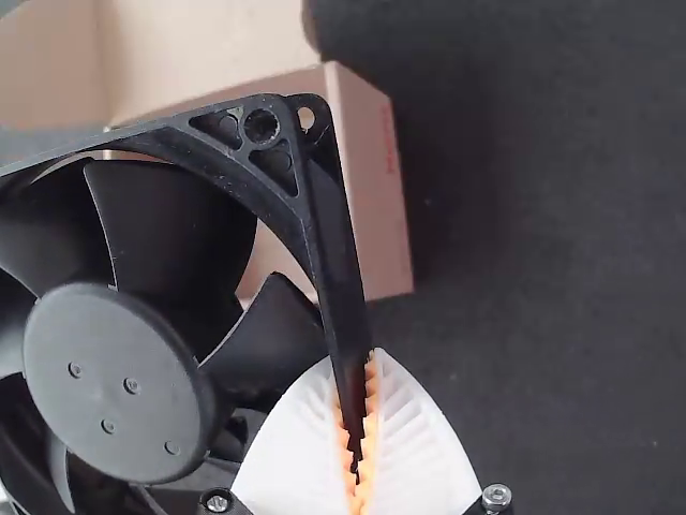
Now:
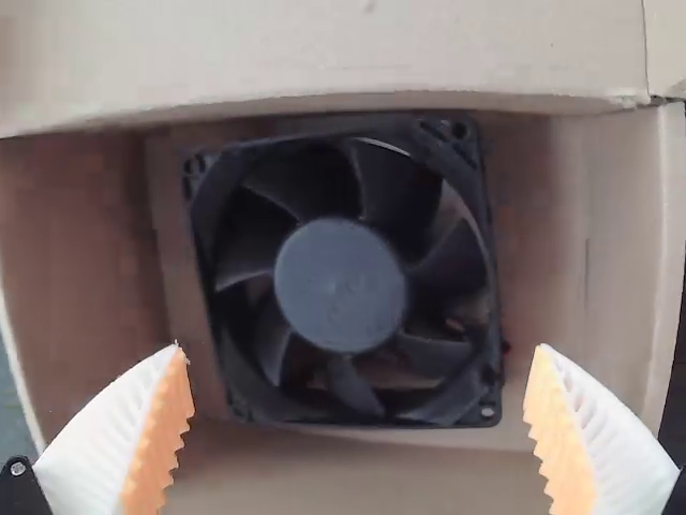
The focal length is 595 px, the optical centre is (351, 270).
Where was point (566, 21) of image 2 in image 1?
[298, 40]
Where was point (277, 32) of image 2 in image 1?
[216, 67]
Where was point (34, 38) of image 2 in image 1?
[135, 81]
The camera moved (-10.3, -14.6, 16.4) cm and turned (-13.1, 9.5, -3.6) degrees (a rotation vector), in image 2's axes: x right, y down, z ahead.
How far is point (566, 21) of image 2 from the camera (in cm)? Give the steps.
Same point in image 1: (298, 40)
Lens distortion: too large to triangulate
Estimated depth ≈ 9.0 cm
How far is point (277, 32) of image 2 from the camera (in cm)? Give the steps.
Same point in image 1: (216, 67)
Lens distortion: too large to triangulate
Estimated depth ≈ 10.3 cm
